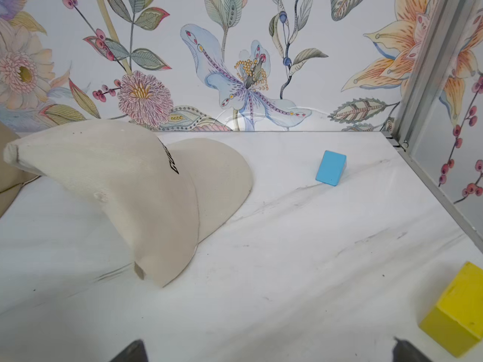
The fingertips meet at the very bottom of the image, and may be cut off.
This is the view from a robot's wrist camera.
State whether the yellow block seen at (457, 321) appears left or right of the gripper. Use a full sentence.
The lateral correction needed for the yellow block seen at (457, 321) is to the right.
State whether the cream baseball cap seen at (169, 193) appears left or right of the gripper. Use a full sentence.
The lateral correction needed for the cream baseball cap seen at (169, 193) is to the left.
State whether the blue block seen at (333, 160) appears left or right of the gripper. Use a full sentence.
The lateral correction needed for the blue block seen at (333, 160) is to the right.
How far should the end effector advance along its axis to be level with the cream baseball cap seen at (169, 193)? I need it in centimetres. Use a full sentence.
Ignoring sideways offset, the cream baseball cap seen at (169, 193) is ahead of the fingertips along the gripper's pointing direction by 13.5 cm.
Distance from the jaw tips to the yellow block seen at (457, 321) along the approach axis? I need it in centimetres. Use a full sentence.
In the pointing direction, the distance still to close between the jaws and the yellow block seen at (457, 321) is 5.9 cm.
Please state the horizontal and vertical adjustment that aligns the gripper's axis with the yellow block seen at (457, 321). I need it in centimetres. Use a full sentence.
The sideways and vertical offset from the gripper's axis to the yellow block seen at (457, 321) is 12.6 cm to the right and 4.8 cm down.
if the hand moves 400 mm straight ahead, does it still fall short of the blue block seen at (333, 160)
no
